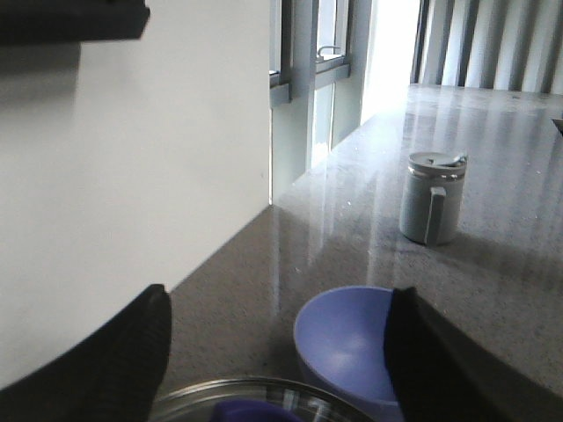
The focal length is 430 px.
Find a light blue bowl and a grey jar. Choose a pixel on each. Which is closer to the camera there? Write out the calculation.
Light blue bowl: at (339, 330), depth ≈ 43.1 cm
Grey jar: at (431, 206), depth ≈ 62.7 cm
Comparison: 43.1 < 62.7
Answer: light blue bowl
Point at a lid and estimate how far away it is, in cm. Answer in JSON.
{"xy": [428, 163], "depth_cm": 65.1}
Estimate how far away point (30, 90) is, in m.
0.323
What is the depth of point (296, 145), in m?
1.629
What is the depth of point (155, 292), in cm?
10.0
